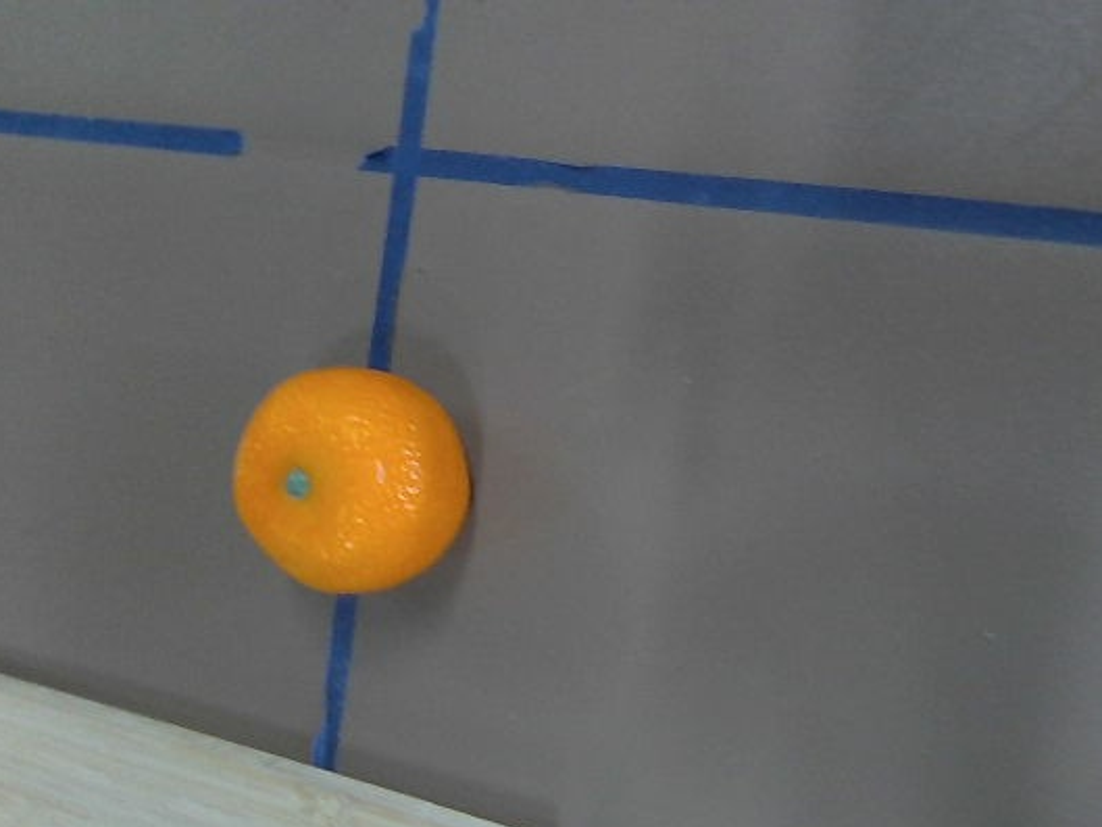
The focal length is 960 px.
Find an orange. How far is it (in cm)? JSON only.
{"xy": [351, 473], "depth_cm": 30.0}
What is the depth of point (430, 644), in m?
0.357
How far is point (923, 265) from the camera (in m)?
0.300
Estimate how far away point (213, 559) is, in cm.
38.4
